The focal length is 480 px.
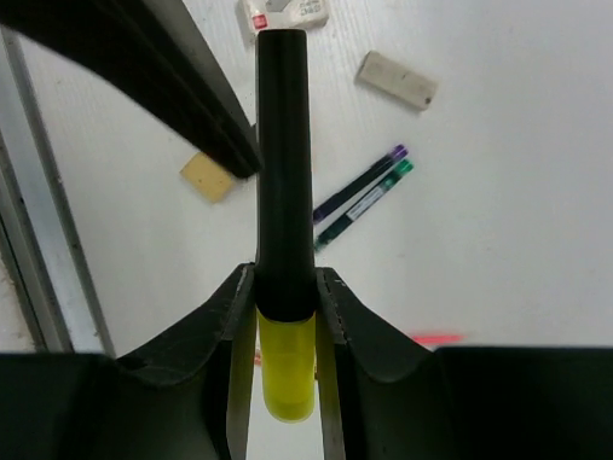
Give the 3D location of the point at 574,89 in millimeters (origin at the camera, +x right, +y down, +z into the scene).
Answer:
(198, -104, 353)

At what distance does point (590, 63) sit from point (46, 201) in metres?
0.403

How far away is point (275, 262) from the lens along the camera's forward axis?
12.7 centimetres

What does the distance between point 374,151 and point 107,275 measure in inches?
8.19

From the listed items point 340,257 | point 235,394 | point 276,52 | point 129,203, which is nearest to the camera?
point 235,394

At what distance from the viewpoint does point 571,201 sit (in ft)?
1.207

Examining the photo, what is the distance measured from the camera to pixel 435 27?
1.085 ft

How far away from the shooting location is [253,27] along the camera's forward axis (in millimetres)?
300

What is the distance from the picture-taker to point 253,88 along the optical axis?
304mm

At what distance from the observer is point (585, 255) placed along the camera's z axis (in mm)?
377

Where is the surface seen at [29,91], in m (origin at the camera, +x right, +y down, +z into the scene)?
(-0.185, -0.093, 0.305)

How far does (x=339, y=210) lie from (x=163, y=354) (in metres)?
0.274

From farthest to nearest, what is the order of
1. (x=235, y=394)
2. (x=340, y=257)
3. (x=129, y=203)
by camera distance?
1. (x=340, y=257)
2. (x=129, y=203)
3. (x=235, y=394)

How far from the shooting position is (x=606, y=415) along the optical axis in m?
0.032

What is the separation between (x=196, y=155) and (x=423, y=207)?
0.167 meters

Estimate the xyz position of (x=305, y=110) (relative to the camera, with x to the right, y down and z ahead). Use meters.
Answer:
(0.000, -0.030, 0.119)

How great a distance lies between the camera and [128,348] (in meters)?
0.341

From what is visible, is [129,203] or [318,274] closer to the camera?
[318,274]

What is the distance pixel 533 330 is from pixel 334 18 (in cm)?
28.1

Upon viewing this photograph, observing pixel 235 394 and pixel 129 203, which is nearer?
pixel 235 394

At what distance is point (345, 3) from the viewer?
1.048ft

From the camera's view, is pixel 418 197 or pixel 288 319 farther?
pixel 418 197

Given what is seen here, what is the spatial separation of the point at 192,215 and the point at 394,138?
0.502 feet
